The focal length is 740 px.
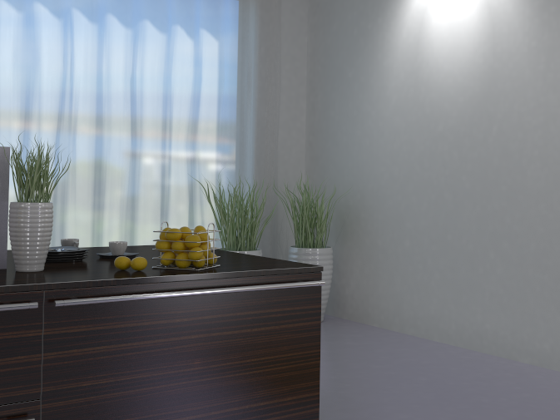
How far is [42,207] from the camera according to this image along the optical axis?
8.78ft

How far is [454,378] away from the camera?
4.58m

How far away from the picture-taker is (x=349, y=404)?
404 centimetres

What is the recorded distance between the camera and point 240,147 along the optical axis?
6.68m

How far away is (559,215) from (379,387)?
1.65m

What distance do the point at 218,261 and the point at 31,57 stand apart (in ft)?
10.9

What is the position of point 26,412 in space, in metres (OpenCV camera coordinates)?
(-0.78, 0.62, 2.38)

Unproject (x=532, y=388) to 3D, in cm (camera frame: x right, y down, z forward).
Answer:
(150, 106, 436)

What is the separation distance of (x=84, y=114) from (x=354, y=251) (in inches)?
100

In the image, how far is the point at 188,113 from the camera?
6.36 metres

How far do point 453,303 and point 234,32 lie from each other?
3099 millimetres

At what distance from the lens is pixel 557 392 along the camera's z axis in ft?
14.0

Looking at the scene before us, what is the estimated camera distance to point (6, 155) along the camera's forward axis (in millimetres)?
2771

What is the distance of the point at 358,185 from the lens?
649cm

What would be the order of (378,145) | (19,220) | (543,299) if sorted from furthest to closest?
(378,145) → (543,299) → (19,220)

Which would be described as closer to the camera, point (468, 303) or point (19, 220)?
point (19, 220)

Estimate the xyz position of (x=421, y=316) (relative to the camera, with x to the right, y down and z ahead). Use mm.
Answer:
(1122, 844, 5838)

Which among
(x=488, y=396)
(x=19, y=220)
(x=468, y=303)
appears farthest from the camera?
(x=468, y=303)

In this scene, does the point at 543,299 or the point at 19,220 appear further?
the point at 543,299

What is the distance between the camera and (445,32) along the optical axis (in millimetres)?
5588

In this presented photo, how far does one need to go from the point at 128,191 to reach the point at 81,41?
4.10 feet

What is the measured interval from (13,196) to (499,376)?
3.68 m

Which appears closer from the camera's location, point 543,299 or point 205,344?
point 205,344
